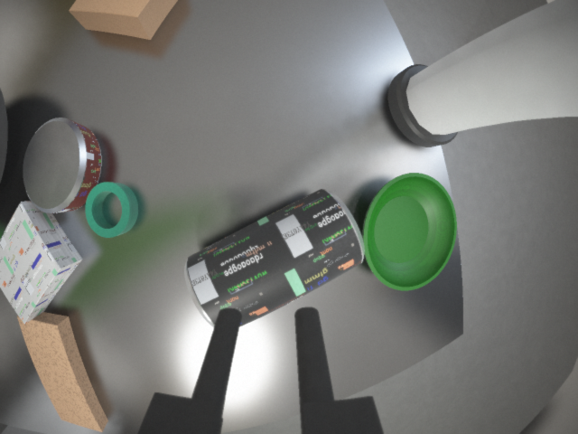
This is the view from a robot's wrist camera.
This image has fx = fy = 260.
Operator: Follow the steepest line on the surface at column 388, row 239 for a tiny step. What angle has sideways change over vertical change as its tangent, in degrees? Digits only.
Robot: 90
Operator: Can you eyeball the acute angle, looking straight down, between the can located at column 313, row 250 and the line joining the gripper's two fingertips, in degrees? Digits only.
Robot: 25
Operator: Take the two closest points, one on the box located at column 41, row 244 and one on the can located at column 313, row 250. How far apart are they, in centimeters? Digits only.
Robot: 12.0
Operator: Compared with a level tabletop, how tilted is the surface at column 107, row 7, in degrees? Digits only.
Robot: 1
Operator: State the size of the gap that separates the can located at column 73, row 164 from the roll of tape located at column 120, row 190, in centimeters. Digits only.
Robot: 0.4
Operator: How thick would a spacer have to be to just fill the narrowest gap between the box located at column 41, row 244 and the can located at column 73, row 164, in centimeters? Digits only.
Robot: 0.6
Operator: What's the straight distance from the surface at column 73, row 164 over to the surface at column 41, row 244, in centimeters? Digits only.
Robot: 7.8
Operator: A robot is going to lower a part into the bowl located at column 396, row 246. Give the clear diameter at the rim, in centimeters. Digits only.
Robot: 10.3
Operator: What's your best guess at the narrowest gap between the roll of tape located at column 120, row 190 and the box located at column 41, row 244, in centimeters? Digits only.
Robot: 4.2
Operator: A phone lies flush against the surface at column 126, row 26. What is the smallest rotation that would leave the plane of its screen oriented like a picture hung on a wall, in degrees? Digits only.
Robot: 0
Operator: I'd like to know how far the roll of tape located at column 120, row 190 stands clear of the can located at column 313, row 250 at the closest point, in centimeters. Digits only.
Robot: 6.2
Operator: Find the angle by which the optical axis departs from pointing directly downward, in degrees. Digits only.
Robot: 10
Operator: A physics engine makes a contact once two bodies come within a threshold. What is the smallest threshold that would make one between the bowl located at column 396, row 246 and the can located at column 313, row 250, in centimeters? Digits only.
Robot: 0.9
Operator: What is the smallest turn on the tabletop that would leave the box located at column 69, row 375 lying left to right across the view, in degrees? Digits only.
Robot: 90
